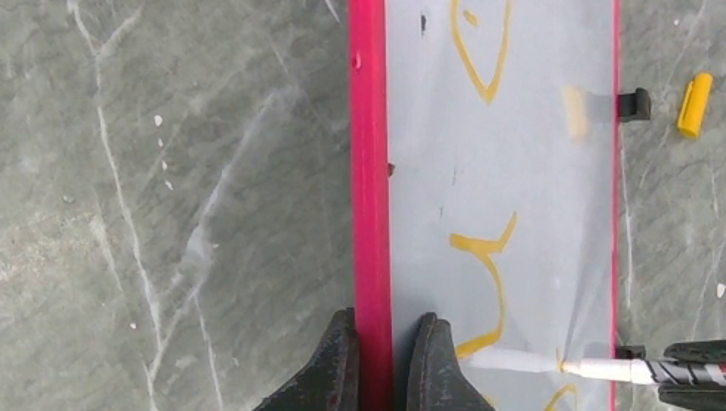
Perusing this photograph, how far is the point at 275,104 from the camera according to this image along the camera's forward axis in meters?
0.32

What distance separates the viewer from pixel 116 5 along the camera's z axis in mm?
301

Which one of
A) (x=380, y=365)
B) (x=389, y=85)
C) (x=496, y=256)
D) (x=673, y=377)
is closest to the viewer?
(x=380, y=365)

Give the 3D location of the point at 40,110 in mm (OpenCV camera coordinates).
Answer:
(-138, -40, 292)

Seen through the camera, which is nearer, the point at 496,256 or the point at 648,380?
the point at 496,256

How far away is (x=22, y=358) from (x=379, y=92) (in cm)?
23.9

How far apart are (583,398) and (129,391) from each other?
8.23 inches

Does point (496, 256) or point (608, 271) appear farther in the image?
point (608, 271)

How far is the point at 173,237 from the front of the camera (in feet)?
1.01

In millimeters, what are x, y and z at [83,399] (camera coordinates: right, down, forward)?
(-126, 88, 295)

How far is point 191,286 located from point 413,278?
0.19m

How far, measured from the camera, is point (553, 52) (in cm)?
23.6

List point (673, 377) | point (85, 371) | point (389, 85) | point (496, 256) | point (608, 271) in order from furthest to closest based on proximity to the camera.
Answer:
point (608, 271) > point (85, 371) > point (673, 377) > point (496, 256) > point (389, 85)

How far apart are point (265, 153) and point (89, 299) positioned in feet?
0.34

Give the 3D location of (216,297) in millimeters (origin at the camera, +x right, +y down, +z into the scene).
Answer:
(-70, 45, 313)

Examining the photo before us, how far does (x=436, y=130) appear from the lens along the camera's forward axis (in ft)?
0.50

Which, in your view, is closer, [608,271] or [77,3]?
[77,3]

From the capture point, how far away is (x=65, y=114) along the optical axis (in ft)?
0.97

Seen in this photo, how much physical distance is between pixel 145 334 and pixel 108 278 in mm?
31

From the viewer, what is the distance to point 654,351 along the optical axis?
15.59 inches

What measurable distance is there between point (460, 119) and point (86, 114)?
7.83 inches

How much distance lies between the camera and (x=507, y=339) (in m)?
0.19

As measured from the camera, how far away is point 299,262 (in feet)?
1.07
